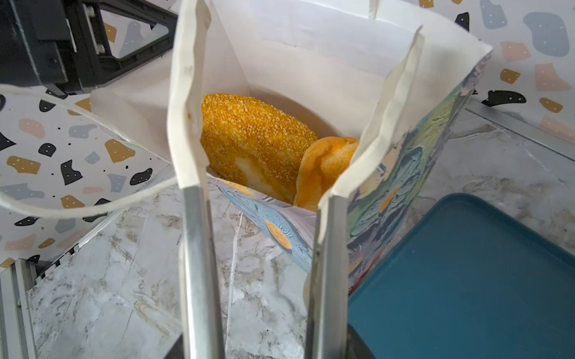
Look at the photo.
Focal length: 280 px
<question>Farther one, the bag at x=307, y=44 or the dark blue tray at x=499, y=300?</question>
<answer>The dark blue tray.</answer>
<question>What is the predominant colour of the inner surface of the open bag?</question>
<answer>The inner surface of the bag is white.</answer>
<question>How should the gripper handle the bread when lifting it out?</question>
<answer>It should grasp the bread gently, using only light pressure so as not to crush it.</answer>
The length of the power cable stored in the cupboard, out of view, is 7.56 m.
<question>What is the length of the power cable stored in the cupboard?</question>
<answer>The power cable stored in the cupboard is 7.56 m long.</answer>
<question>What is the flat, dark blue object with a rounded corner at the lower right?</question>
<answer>It appears to be a tray.</answer>
